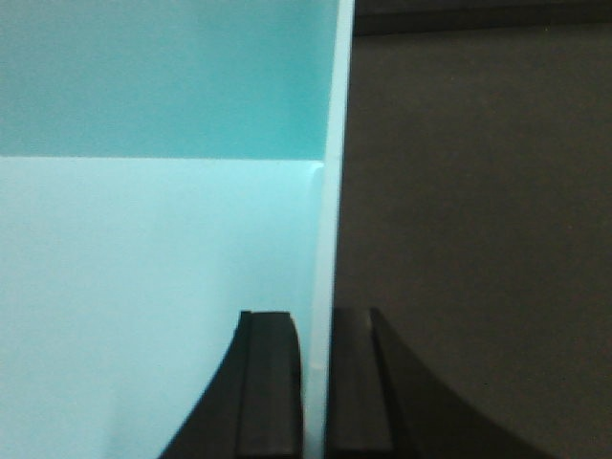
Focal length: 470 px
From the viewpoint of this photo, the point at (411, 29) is 888 mm away.
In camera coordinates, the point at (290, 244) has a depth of 222 mm.
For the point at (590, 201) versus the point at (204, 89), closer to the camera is the point at (204, 89).
